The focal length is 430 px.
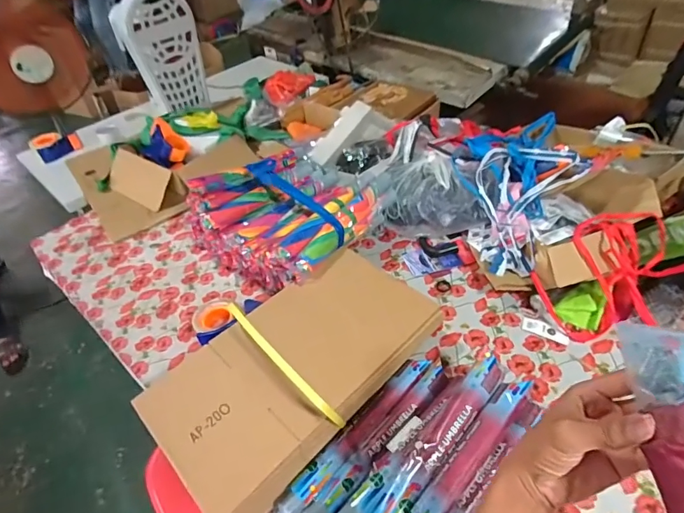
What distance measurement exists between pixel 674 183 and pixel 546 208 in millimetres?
294

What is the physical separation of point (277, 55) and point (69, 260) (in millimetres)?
1432

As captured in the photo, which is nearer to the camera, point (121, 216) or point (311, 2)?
point (121, 216)

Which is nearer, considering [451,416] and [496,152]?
[451,416]

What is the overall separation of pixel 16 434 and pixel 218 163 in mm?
1256

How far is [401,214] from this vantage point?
1113mm

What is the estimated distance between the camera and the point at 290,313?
0.889m

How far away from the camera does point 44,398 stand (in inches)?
68.58

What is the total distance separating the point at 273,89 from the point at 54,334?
1.433m

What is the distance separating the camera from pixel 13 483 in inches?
56.69

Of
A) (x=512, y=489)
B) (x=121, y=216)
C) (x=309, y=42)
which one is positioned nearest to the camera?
(x=512, y=489)

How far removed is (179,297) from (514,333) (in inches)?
30.14

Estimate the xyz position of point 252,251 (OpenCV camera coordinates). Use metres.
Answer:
(-0.204, -0.012, 0.970)

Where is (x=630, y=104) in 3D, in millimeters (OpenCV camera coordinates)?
(1540, -810, 2270)

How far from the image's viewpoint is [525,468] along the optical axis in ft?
1.225

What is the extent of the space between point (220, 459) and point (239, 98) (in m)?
1.467

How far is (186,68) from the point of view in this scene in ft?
5.296

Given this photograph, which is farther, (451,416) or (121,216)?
(121,216)

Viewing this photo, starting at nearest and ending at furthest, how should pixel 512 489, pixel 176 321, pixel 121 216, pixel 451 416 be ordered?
pixel 512 489, pixel 451 416, pixel 176 321, pixel 121 216

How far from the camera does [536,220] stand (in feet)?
3.333

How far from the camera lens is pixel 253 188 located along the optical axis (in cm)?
110.7

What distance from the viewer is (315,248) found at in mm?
928

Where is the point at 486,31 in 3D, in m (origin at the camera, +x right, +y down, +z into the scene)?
(0.715, -1.116, 2.112)
